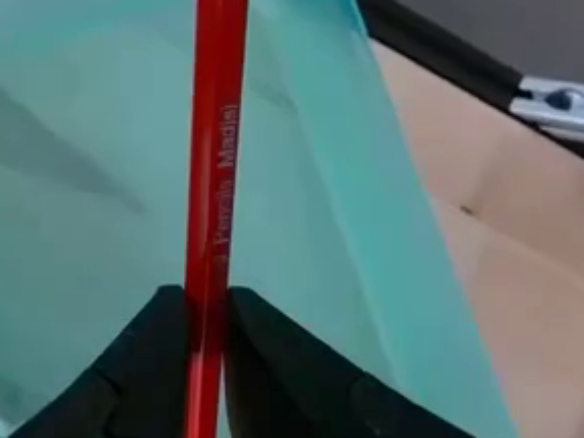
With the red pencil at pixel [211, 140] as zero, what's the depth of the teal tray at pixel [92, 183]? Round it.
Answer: 18 centimeters
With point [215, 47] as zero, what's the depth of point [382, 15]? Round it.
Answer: 23 centimeters
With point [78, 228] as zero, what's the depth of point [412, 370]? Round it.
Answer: 4 centimeters
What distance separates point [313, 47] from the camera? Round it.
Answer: 31 centimeters
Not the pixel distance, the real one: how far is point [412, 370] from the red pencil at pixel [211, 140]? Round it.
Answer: 25 centimeters
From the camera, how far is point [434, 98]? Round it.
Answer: 33 centimeters
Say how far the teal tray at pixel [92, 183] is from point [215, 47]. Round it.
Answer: 20 centimeters
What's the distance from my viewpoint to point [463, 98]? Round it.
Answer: 33 centimeters
